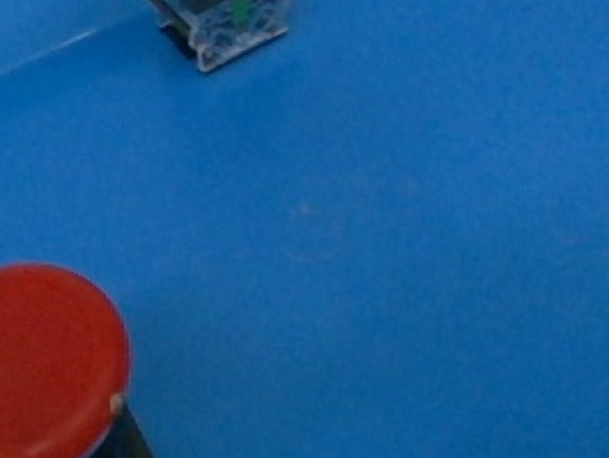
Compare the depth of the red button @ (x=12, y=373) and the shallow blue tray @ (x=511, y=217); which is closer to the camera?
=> red button
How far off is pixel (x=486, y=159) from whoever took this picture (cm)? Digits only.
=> 26.4
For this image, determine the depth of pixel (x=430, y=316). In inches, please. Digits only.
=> 9.2
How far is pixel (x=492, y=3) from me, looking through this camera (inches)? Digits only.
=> 11.9
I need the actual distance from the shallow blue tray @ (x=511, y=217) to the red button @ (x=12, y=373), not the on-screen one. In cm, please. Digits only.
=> 15.2
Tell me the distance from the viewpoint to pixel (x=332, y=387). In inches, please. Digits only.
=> 8.7
